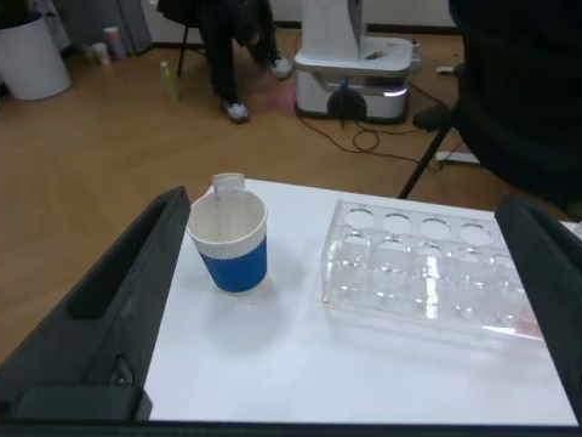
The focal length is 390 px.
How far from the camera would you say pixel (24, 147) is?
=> 208.6 centimeters
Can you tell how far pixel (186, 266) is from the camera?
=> 44.6 centimeters
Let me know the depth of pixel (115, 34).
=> 270.9 centimeters
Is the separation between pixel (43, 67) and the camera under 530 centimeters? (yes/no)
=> Yes
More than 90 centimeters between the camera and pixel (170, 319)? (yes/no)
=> No
